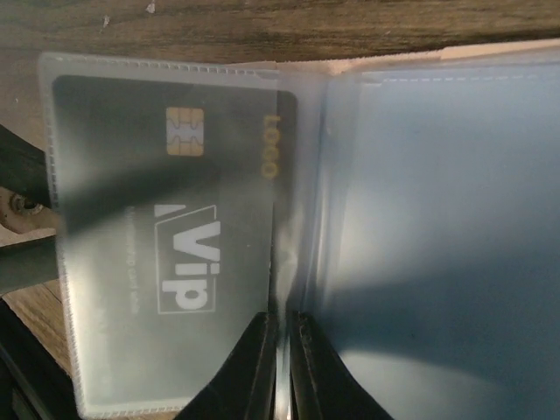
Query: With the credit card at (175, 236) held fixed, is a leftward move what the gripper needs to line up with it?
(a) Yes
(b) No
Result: a
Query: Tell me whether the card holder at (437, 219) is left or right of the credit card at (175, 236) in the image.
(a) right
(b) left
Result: a
